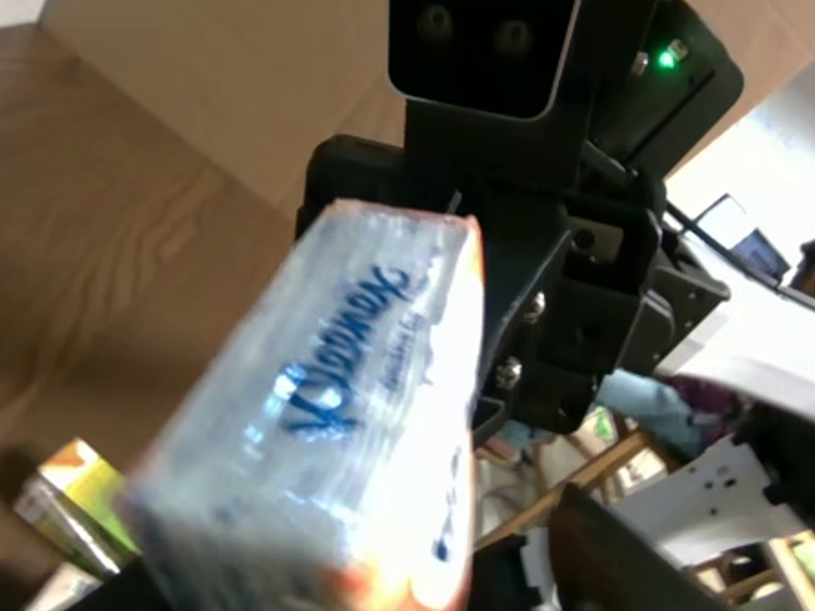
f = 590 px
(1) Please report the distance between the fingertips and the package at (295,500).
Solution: Approximately 4.4 cm.
